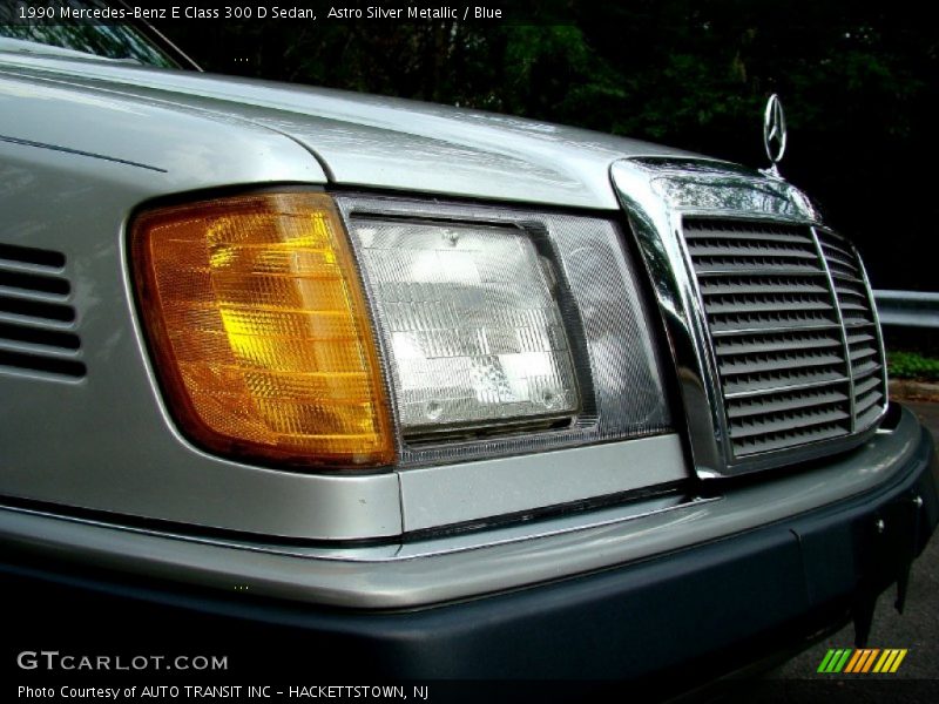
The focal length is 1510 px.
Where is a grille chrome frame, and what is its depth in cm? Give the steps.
Pixel: (683, 300)
Edges: (676, 157), (786, 465)
Size in the image = sqrt((786 - 676)^2 + (465 - 157)^2) = 327 px
Actual size ≈ 32.2 cm
Distance from the camera = focal length * actual size / size in the image = 1510 * 32.2 / 327 = 148.7 cm
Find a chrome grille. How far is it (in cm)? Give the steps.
Pixel: (786, 333)
Edges: (744, 221), (826, 439)
Size in the image = sqrt((826 - 744)^2 + (439 - 221)^2) = 233 px
Actual size ≈ 24.6 cm
Distance from the camera = focal length * actual size / size in the image = 1510 * 24.6 / 233 = 159.4 cm
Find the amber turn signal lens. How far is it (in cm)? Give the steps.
Pixel: (263, 329)
Edges: (186, 207), (348, 465)
Size in the image = sqrt((348 - 186)^2 + (465 - 207)^2) = 305 px
Actual size ≈ 25.2 cm
Distance from the camera = focal length * actual size / size in the image = 1510 * 25.2 / 305 = 124.8 cm
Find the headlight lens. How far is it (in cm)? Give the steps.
Pixel: (426, 350)
Edges: (144, 312), (656, 354)
Size in the image = sqrt((656 - 144)^2 + (354 - 312)^2) = 514 px
Actual size ≈ 43.7 cm
Distance from the camera = focal length * actual size / size in the image = 1510 * 43.7 / 514 = 128.4 cm
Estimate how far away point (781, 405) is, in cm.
155.6
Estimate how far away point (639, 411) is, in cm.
143.1
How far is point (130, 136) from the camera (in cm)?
126.7
